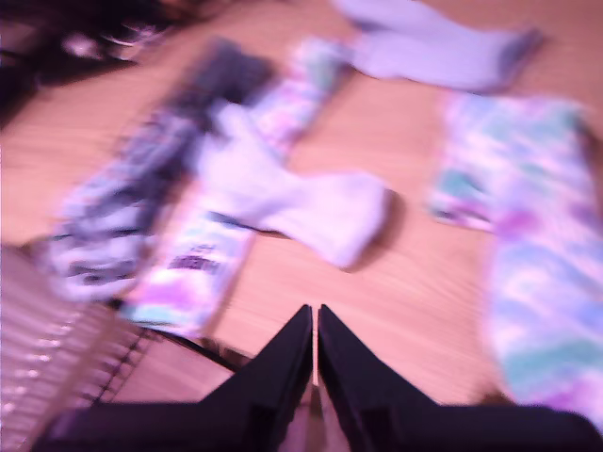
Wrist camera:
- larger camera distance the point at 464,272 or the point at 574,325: the point at 464,272
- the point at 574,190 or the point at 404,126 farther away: the point at 404,126
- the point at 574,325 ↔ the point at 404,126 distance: 20.3 centimeters
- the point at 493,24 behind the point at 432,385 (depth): 15.1 centimeters
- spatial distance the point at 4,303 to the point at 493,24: 123.1 centimeters
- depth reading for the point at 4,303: 108.5 centimeters
